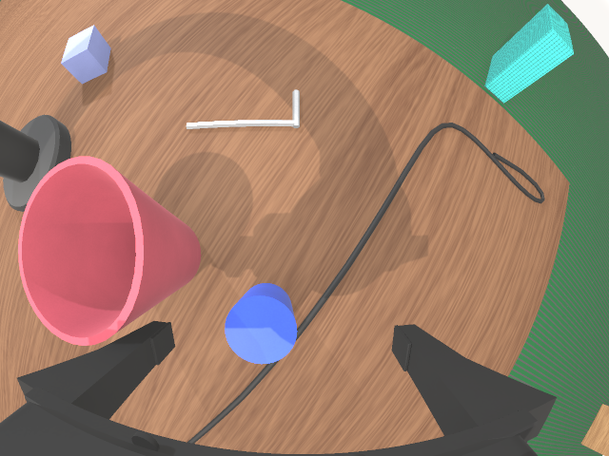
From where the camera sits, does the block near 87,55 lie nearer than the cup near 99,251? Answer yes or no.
no
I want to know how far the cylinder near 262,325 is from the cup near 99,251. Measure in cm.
10 centimeters
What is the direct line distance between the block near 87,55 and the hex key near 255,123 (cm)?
17 centimeters
